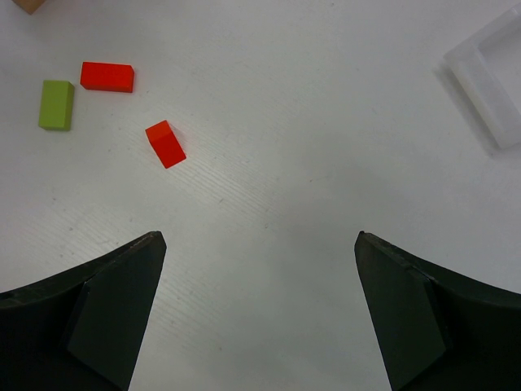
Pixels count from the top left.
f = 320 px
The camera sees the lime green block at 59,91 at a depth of 323 mm.
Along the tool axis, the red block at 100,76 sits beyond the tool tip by 223 mm.
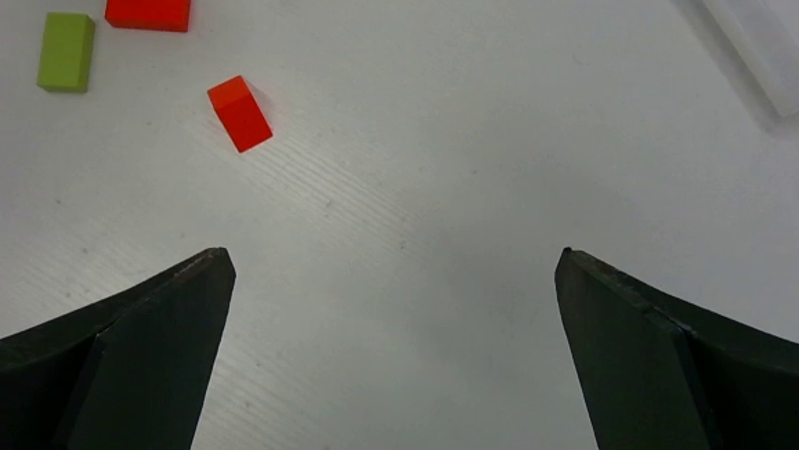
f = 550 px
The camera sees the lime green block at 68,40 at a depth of 344 mm.
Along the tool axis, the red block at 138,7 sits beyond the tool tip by 233 mm.
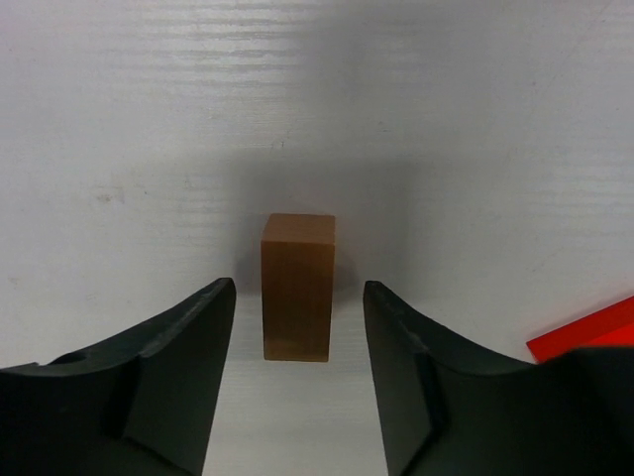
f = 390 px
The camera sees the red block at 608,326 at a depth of 152 mm.
